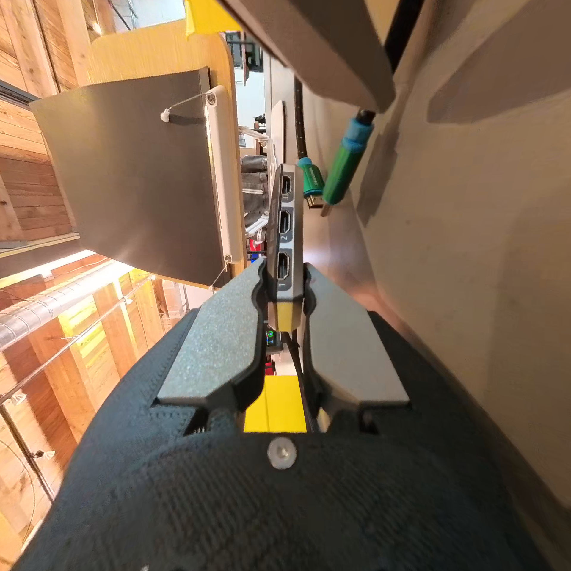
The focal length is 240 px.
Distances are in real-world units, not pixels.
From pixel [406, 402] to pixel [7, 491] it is 3649 millimeters.
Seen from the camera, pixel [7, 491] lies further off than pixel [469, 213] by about 2032 millimeters.
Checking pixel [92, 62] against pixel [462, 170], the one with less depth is pixel [462, 170].
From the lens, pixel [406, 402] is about 63 millimeters away.
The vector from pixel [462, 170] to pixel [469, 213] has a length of 12 millimeters.
